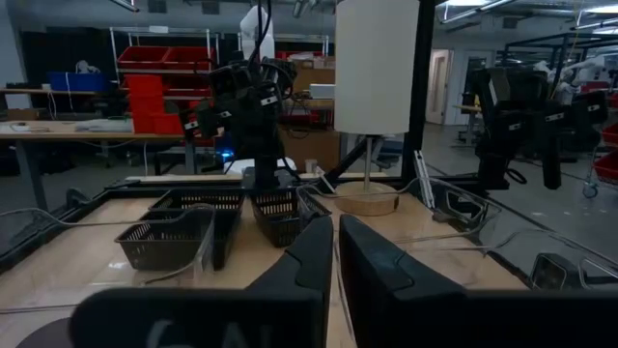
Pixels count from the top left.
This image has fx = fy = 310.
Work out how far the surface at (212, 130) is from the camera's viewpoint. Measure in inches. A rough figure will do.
21 inches
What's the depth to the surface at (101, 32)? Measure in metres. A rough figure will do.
4.54 metres
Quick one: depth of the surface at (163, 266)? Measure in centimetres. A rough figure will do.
47 centimetres
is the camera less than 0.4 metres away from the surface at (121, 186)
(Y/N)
N
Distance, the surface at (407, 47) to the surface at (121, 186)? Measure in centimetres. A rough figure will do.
75 centimetres
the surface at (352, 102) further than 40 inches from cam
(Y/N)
N
